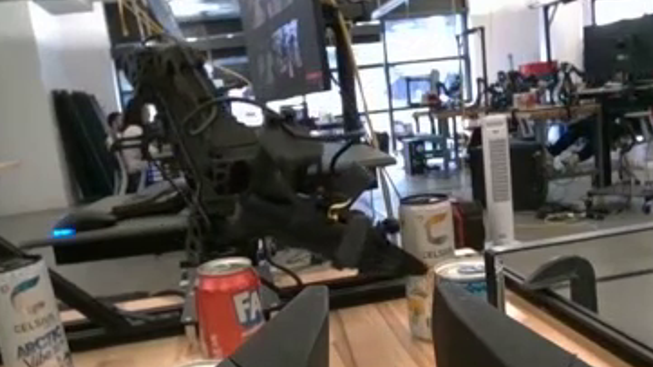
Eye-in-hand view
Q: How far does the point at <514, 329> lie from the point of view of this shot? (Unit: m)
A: 0.083
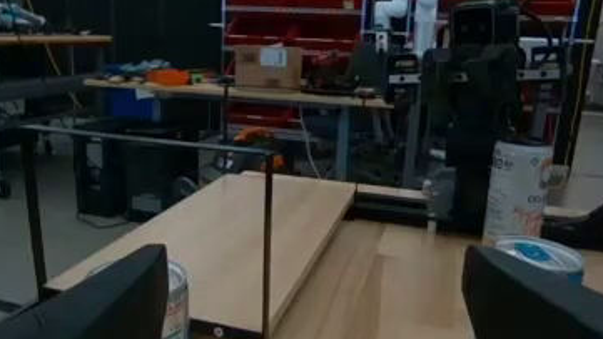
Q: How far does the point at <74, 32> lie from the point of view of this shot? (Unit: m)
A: 4.096
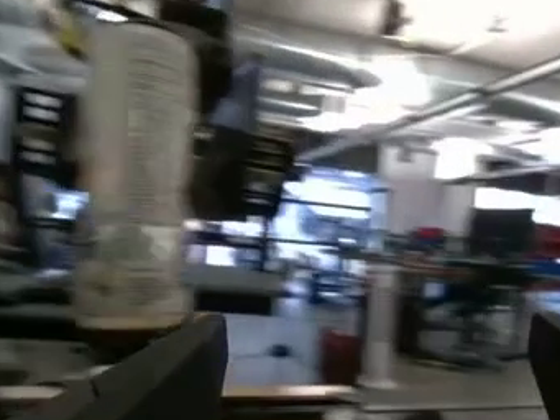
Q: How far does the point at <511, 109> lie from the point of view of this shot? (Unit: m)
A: 4.950
